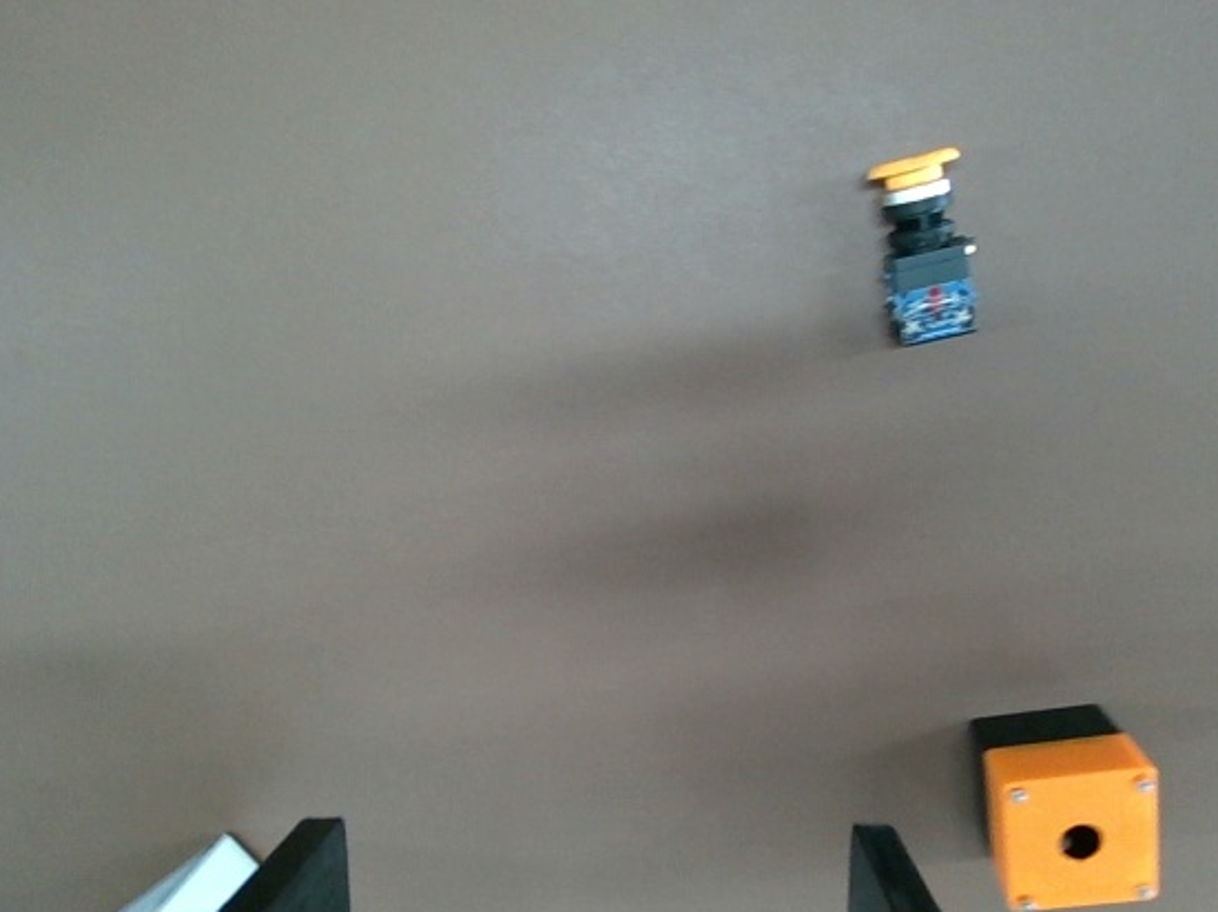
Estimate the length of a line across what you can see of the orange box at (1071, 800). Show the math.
Actual span: about 9.8 cm
Opposite edges: (1060, 708), (1084, 904)
Span in pixels = sqrt((1084 - 1060)^2 + (904 - 708)^2) = 197 px
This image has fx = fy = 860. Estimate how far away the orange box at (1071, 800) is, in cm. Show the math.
Depth = focal length * actual span / span in pixels = 860 * 9.8 / 197 = 42.8 cm
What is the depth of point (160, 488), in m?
0.466
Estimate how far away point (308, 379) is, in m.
0.441
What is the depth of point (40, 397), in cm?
45.5
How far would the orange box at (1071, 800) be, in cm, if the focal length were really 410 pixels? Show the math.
Depth = focal length * actual span / span in pixels = 410 * 9.8 / 197 = 20.4 cm
